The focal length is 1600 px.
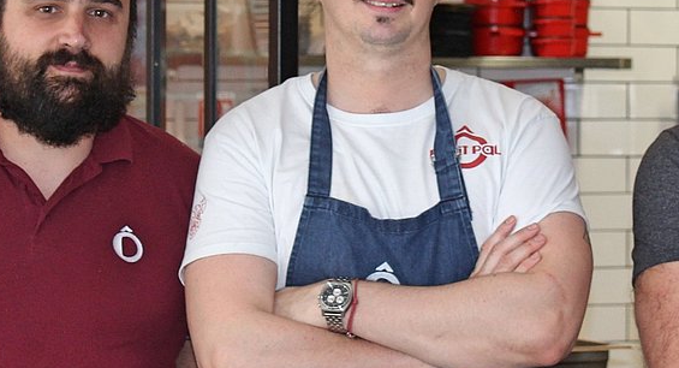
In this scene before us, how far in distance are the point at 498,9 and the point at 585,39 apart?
1.21 feet

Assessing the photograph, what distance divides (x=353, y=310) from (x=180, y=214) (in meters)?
0.35

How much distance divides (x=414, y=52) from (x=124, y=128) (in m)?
0.45

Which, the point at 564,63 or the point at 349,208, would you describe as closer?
the point at 349,208

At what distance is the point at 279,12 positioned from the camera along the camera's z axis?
10.4 ft

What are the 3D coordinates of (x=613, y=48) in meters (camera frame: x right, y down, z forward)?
(1.04, -0.51, 6.02)

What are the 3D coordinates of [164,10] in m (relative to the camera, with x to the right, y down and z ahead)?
(-0.40, -0.39, 3.64)

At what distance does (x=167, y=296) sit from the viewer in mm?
2234

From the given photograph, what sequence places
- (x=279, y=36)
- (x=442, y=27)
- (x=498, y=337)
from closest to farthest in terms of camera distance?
(x=498, y=337), (x=279, y=36), (x=442, y=27)

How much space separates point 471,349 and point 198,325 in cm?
37

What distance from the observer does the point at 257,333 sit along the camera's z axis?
2.07 meters

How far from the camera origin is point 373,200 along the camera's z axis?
2.16 m

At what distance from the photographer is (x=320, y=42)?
209 inches

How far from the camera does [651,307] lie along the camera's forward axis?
2235 mm

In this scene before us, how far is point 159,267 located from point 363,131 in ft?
1.12

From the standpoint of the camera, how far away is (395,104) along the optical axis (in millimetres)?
2219

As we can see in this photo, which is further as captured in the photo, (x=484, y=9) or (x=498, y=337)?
(x=484, y=9)

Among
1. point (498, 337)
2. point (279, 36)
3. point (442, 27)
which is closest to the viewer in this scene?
point (498, 337)

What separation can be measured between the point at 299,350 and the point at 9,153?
0.54 meters

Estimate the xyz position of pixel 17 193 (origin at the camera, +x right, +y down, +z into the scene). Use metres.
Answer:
(-0.44, 0.01, 2.22)

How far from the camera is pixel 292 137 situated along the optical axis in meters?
2.21

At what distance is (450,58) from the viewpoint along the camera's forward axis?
561 centimetres

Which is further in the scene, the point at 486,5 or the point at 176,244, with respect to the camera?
the point at 486,5
